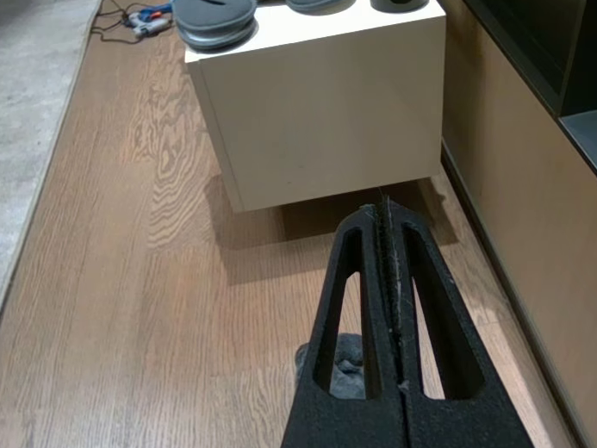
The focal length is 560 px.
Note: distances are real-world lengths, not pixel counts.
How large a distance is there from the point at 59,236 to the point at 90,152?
0.284 metres

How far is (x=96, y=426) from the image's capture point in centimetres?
84.8

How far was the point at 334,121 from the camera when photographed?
87.9 centimetres

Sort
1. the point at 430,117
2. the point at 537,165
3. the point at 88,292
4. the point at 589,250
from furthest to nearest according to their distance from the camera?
the point at 88,292 > the point at 430,117 > the point at 537,165 > the point at 589,250

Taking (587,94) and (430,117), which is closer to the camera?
(587,94)

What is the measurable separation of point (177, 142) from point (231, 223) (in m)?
0.336

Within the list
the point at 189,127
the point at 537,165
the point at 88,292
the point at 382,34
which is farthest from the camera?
the point at 189,127

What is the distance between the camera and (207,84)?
0.812 metres

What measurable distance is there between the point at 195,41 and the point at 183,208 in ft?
1.486

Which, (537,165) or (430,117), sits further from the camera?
(430,117)

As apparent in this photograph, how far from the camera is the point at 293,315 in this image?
3.096 ft

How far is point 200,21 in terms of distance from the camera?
31.30 inches

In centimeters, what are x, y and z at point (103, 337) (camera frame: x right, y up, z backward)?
(-33.7, -19.4, -97.1)

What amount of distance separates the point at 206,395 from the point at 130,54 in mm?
1213

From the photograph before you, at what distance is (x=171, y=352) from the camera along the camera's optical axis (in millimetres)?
926

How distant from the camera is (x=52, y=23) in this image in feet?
6.354

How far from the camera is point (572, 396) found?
2.308 feet

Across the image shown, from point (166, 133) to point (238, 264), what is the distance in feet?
1.637

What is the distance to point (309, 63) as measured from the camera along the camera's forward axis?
810 mm

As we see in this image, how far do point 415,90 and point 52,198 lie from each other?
847mm

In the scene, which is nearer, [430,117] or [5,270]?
[430,117]

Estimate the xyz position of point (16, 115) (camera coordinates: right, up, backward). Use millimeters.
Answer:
(-756, 290, -1539)

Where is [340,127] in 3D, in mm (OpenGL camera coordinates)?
(65, 155, -888)
